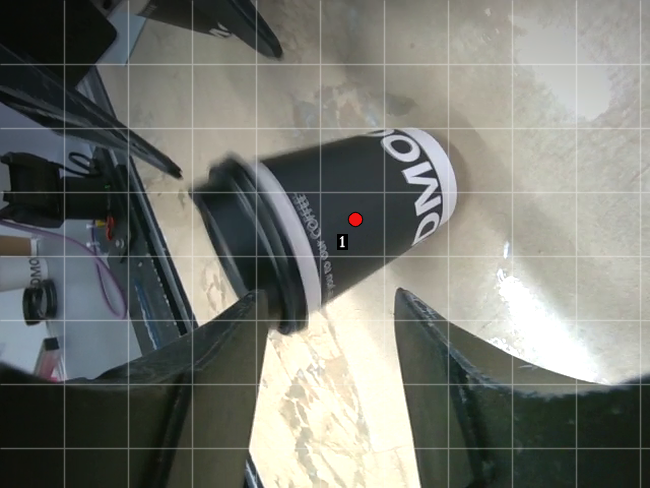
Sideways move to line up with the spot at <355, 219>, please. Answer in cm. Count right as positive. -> +1.1
